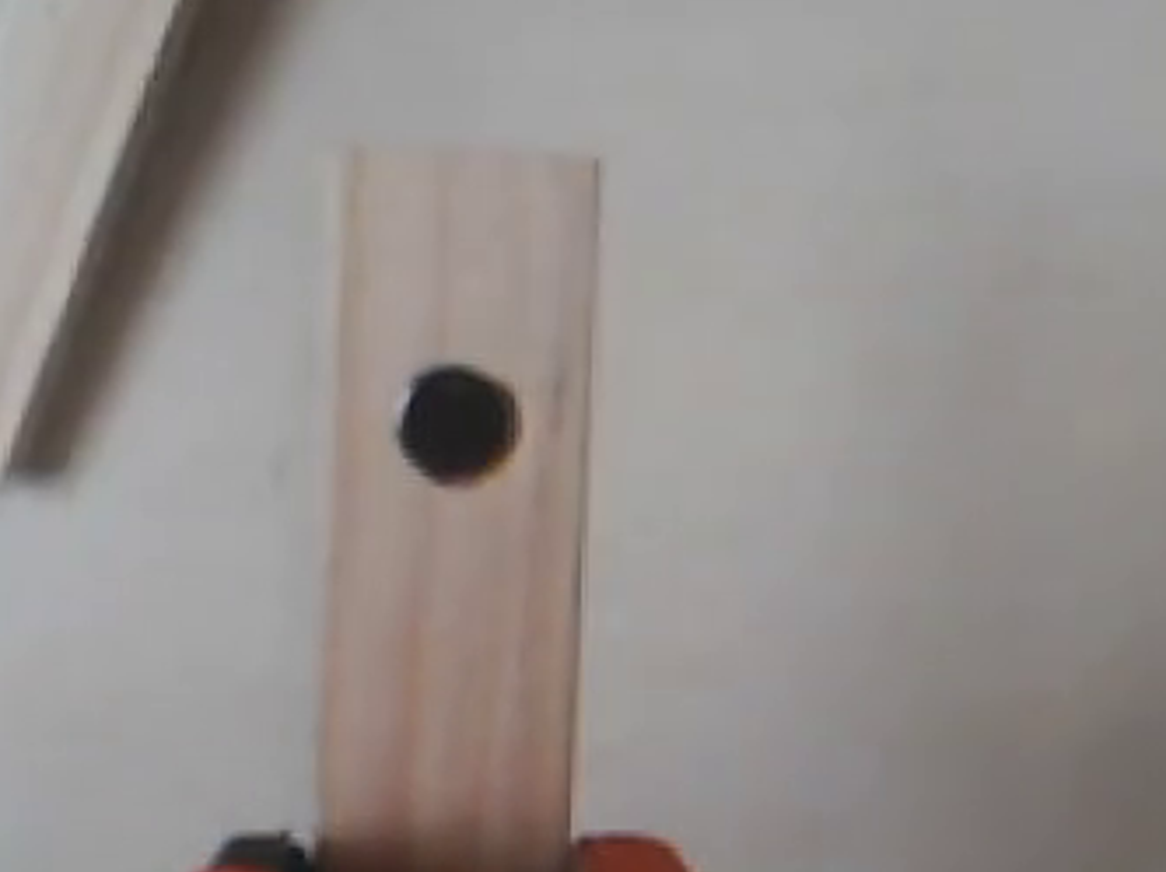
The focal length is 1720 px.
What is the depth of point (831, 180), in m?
0.17
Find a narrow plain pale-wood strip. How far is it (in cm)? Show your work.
Position in the image: (470, 246)
Endpoints: (322, 782), (567, 791)
Apparent span = √((567 - 322)² + (791 - 782)²) = 245 px
Actual span ≈ 1.5 cm
Distance from the camera = focal length · actual span / apparent span = 1720 · 1.5 / 245 = 10.5 cm
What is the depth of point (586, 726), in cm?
18.3
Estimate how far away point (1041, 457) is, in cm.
17.3
